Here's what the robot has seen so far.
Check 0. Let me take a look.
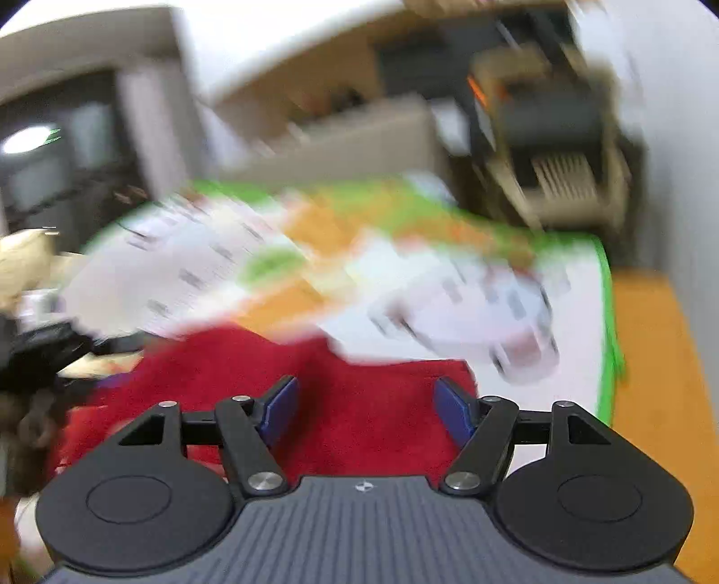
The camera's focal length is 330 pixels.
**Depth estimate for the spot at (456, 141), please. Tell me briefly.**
The spot at (456, 141) sits about 49.9 inches away.

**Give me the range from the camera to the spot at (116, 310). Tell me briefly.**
I'd estimate 22.9 inches.

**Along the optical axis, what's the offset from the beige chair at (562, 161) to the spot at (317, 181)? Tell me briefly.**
It's 29.2 inches deeper.

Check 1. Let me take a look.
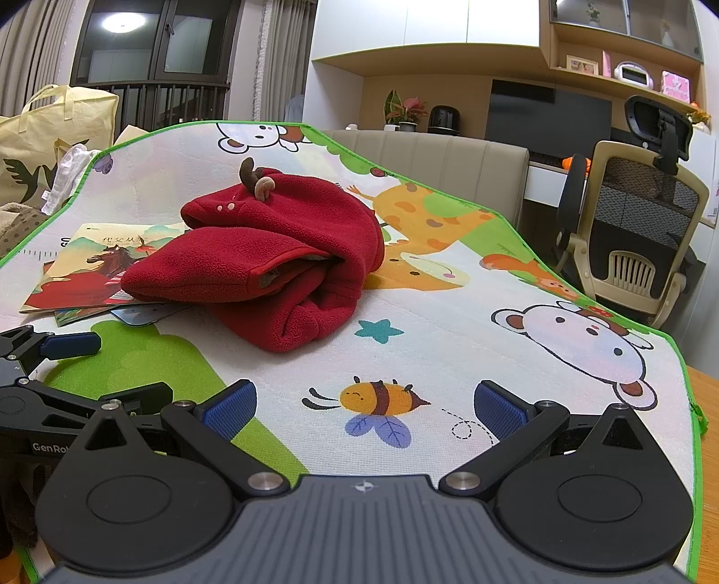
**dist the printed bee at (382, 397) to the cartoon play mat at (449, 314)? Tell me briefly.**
Close to 6.4 inches.

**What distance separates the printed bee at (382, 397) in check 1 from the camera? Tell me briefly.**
About 8.7 inches.

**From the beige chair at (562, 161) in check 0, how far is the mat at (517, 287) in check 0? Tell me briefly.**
approx 30.6 inches

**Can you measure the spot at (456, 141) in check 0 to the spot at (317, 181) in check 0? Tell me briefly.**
About 28.0 inches apart.

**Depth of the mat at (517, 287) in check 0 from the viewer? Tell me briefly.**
That's 14.5 inches.

